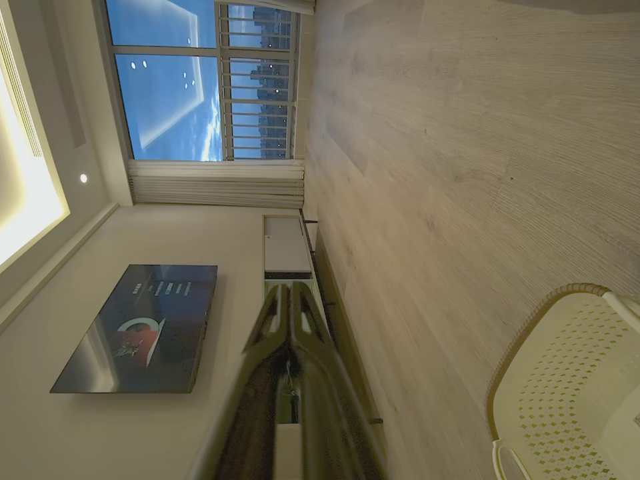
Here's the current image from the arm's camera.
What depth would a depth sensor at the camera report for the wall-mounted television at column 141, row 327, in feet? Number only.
6.7
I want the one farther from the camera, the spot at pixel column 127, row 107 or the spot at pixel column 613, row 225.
spot at pixel column 127, row 107
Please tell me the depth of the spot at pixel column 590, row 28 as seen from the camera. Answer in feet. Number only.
1.8
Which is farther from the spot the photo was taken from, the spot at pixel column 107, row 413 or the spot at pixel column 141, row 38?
spot at pixel column 141, row 38
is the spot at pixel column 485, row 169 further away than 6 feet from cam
no
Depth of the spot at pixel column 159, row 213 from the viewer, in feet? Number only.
12.6
